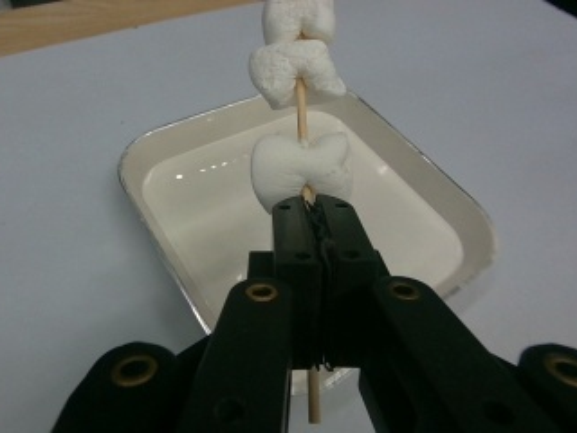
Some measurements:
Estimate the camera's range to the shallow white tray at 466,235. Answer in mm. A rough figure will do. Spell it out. two hundred eight millimetres
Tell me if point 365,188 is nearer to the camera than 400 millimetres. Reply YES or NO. YES
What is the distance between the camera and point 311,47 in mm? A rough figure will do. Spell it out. one hundred four millimetres
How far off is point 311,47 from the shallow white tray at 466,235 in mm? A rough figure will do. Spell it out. one hundred forty-six millimetres
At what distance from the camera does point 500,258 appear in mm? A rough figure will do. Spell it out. two hundred eleven millimetres
